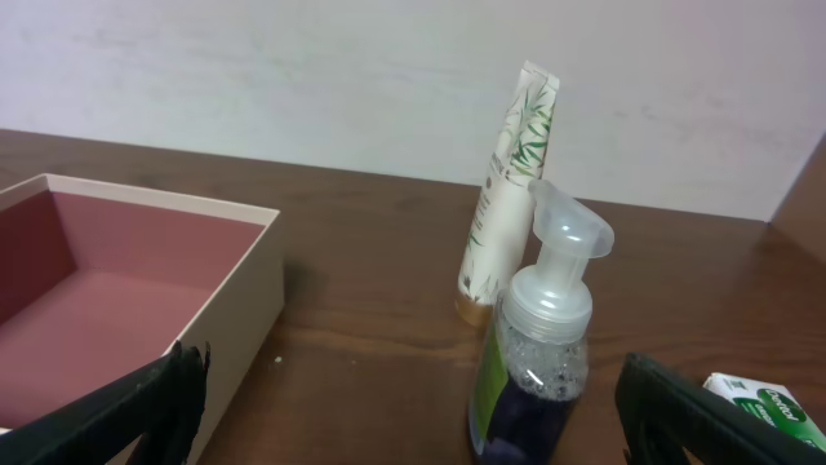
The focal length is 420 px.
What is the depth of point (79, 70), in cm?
55.0
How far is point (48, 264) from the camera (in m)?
0.329
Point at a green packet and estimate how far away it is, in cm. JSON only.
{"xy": [762, 398], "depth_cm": 28.4}
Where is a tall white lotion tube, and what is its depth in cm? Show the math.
Pixel: (497, 238)
Edge pixels: (474, 325), (542, 70)
Span in pixels = sqrt((542 - 474)^2 + (325 - 70)^2) = 264 px
Real span: about 20.4 cm
Depth = focal length * real span / span in pixels = 420 * 20.4 / 264 = 32.5 cm
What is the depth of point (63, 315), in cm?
31.5
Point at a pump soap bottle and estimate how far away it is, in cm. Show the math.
Pixel: (532, 373)
Edge pixels: (494, 317), (585, 339)
Span in pixels = sqrt((585 - 494)^2 + (339 - 317)^2) = 94 px
Real span: about 4.5 cm
Depth = focal length * real span / span in pixels = 420 * 4.5 / 94 = 20.1 cm
